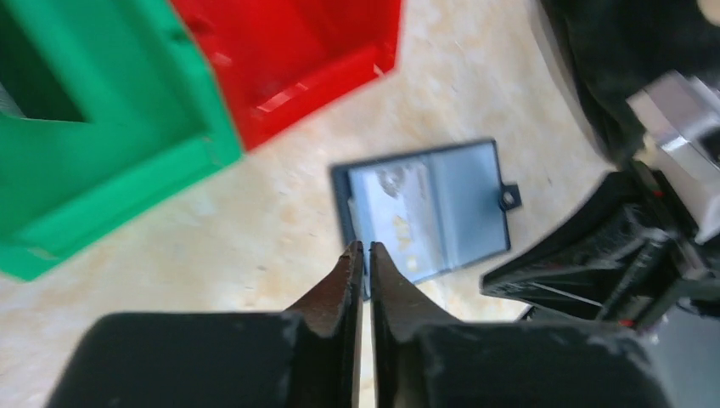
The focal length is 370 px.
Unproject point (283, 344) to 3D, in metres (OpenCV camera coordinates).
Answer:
(-0.007, 0.012, 0.032)

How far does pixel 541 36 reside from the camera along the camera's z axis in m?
0.357

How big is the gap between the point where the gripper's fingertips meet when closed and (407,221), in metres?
0.138

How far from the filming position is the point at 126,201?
0.180m

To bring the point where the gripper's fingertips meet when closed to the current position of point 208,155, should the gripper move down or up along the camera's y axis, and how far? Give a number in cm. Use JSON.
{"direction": "up", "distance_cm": 4.6}

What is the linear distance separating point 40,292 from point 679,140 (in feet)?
1.094

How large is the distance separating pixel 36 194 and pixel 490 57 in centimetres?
34.3

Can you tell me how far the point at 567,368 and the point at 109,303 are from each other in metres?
0.248

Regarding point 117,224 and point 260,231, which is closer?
point 117,224

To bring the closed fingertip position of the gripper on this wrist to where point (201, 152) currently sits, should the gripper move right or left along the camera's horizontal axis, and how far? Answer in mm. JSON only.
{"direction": "left", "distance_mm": 87}

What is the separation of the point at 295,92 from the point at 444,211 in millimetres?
155

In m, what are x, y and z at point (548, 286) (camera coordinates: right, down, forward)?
(0.126, 0.056, 0.251)

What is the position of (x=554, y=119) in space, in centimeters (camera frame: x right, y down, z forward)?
(19.0, -8.5, 36.6)

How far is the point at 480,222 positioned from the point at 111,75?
0.285 metres

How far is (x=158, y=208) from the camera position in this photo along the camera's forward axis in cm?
22.0

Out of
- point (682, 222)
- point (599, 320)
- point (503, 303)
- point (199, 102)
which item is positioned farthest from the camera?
point (503, 303)

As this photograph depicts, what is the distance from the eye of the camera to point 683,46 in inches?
11.82

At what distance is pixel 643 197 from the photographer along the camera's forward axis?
0.206 meters

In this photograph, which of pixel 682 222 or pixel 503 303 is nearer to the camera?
pixel 682 222

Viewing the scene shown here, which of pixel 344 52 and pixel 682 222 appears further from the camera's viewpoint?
pixel 344 52

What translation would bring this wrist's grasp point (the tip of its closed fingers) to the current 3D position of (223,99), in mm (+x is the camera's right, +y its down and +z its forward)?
(-68, -69, 25)

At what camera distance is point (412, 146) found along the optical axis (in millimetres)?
295

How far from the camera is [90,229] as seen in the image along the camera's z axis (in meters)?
0.176

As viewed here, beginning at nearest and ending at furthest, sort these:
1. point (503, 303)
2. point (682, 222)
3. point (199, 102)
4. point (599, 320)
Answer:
point (199, 102) < point (682, 222) < point (599, 320) < point (503, 303)

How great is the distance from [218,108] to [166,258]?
10.4 centimetres

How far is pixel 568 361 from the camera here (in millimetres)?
31

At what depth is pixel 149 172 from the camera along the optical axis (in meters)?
0.180
